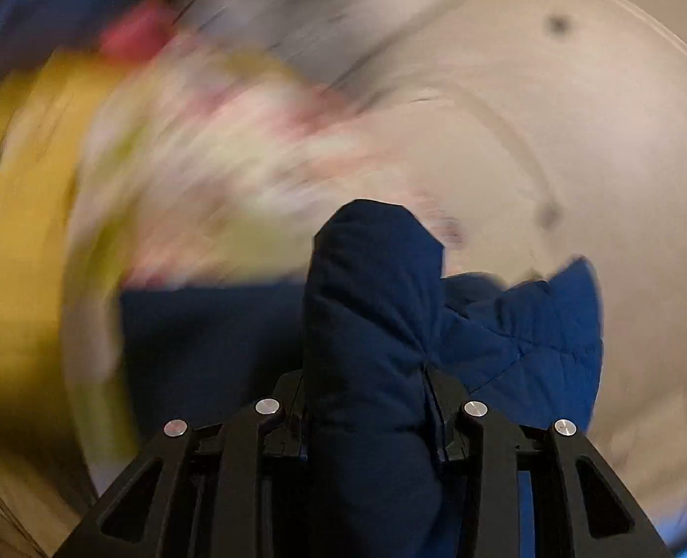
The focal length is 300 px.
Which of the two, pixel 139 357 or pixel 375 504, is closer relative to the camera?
pixel 375 504

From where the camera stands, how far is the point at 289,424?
78mm

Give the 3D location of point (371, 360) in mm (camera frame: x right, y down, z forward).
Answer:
(8, 24, 88)

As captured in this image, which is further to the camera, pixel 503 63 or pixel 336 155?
pixel 503 63

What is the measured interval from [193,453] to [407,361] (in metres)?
0.070

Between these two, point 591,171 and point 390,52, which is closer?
point 591,171

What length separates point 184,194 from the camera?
0.214 metres

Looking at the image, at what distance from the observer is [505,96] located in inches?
48.69

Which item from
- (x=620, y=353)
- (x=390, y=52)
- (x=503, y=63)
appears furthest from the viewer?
(x=390, y=52)

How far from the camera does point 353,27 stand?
5.059 feet

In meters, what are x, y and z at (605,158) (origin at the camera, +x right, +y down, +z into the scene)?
(1.178, -0.556, 0.918)

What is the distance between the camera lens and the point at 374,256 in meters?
0.101

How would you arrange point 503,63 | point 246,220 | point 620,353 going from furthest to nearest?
point 503,63 → point 620,353 → point 246,220

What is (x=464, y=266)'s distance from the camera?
1230 mm

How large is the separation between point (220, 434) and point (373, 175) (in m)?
0.507

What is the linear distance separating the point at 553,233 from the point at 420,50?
148.3 centimetres

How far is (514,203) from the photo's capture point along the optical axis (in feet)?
3.820

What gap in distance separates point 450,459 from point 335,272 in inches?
2.65

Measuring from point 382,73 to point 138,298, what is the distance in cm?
215.6

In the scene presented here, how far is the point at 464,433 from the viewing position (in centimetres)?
7.3

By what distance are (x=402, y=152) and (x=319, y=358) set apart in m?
1.652

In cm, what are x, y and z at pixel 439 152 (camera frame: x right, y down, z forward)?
(48.2, -64.5, 140.8)

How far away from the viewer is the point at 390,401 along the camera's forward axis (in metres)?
0.082
